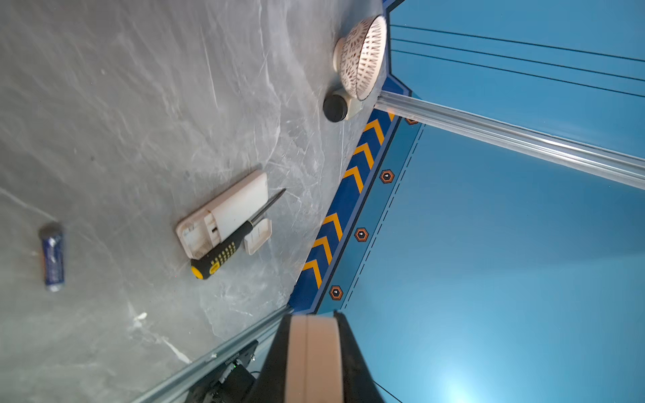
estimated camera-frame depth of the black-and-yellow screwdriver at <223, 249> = 29 cm.
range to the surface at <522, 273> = 59 cm.
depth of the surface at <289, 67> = 29 cm.
